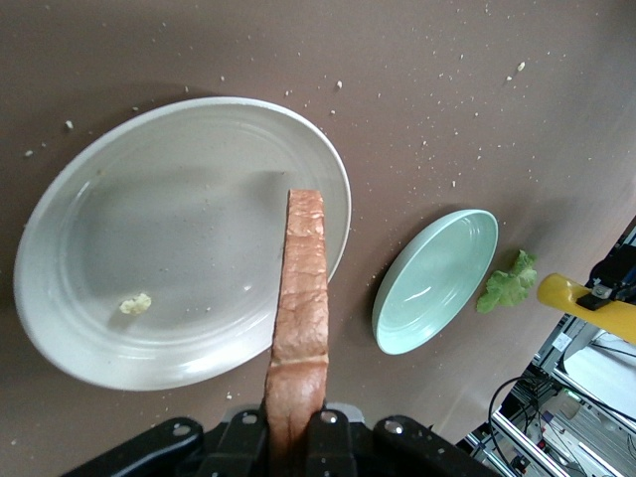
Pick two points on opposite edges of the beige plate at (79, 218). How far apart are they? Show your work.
True span: about 19.1 cm
Opposite edges: (62, 370), (297, 115)
Span in pixels = sqrt((297 - 62)^2 + (370 - 115)^2) = 347 px
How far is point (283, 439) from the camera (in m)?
0.111
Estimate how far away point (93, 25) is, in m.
0.161
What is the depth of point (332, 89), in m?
0.250
